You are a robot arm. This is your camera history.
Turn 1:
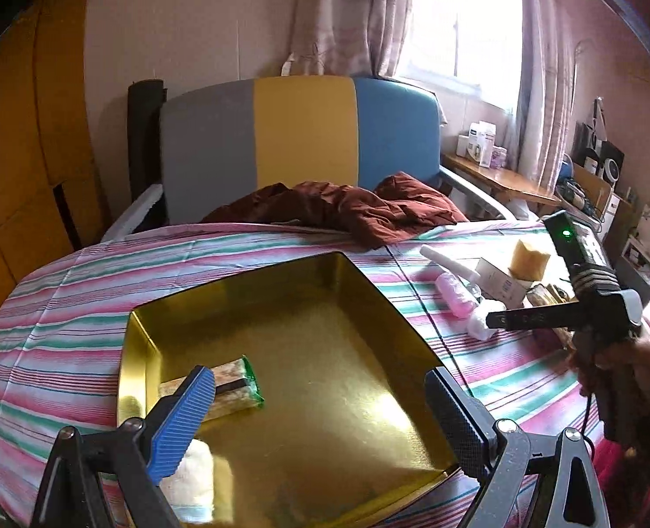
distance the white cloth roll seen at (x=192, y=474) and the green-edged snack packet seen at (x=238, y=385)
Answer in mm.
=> 99
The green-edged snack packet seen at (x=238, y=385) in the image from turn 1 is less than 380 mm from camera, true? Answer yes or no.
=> Yes.
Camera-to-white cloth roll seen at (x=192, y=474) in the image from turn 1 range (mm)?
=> 130
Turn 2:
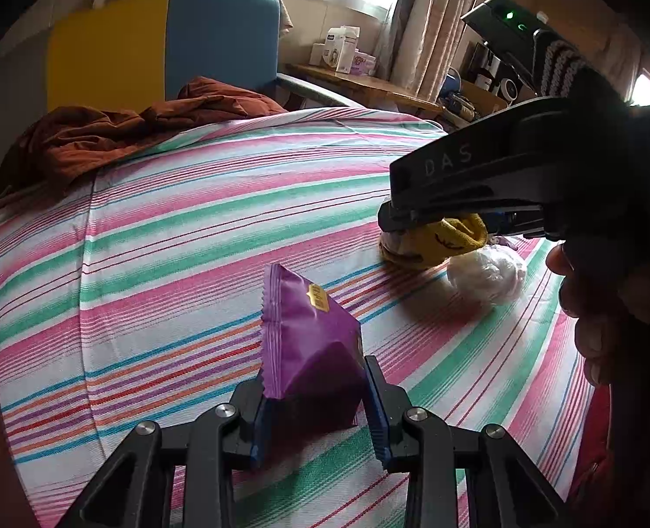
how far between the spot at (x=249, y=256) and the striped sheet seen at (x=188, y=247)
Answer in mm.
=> 42
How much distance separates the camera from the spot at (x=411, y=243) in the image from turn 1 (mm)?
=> 486
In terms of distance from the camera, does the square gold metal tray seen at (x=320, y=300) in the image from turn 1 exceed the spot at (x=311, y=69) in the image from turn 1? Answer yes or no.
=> No.
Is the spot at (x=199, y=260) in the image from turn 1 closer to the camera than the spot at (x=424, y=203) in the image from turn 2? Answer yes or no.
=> No.
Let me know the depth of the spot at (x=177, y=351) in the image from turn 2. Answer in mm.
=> 111
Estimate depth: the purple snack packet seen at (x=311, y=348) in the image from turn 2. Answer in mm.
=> 84
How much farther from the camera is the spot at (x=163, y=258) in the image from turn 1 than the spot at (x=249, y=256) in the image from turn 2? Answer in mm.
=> 268
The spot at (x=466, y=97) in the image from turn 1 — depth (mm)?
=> 1185
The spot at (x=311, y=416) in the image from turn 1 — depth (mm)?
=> 219
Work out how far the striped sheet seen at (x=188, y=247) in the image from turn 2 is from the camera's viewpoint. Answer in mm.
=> 159
